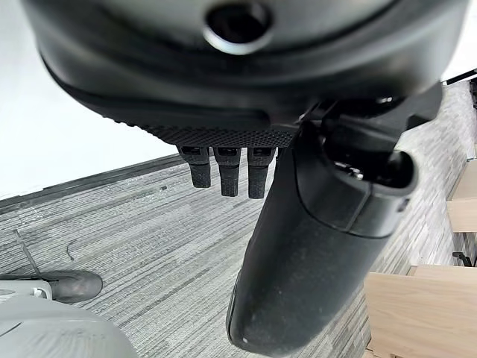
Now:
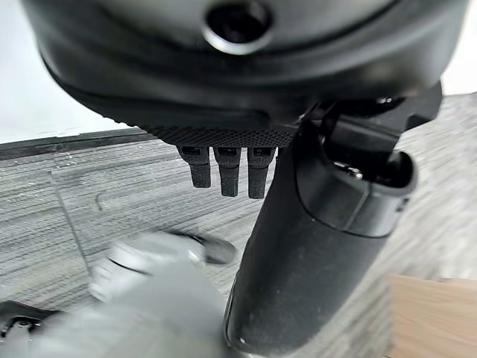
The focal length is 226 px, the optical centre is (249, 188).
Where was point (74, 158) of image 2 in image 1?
[39, 212]
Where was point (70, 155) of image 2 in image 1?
[35, 209]
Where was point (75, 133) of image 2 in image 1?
[39, 189]
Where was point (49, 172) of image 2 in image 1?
[15, 230]
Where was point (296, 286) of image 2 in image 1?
on the gripper
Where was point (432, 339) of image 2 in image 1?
[404, 328]
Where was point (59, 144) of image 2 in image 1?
[23, 202]
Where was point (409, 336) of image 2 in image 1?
[384, 328]
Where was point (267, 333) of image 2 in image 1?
on the gripper
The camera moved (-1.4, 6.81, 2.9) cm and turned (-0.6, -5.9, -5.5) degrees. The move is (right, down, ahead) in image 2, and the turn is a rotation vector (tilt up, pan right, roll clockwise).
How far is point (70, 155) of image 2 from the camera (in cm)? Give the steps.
In image 1: (35, 209)
Lens distortion: small
Corrected for the turn = (35, 209) rotated by (0.6, 5.9, 5.5) degrees = (75, 187)
Disparity in y = 187 − 155 = 32 px
Pixels from centre = 187 − 188 = -1 px
Depth = (focal length × move down − pixels from centre × move ahead) / disparity = (226 × 6.81 − (-1) × 2.9) / 32 = (1539.06 − (-2.9)) / 32 = 1541.96 / 32 = 48.2 cm
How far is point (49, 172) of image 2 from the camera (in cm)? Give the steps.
In image 1: (15, 230)
Lens distortion: small
Corrected for the turn = (15, 230) rotated by (0.6, 5.9, 5.5) degrees = (57, 204)
Disparity in y = 204 − 172 = 32 px
Pixels from centre = 204 − 188 = 16 px
Depth = (focal length × move down − pixels from centre × move ahead) / disparity = (226 × 6.81 − 16 × 2.9) / 32 = (1539.06 − 46.4) / 32 = 1492.66 / 32 = 46.6 cm
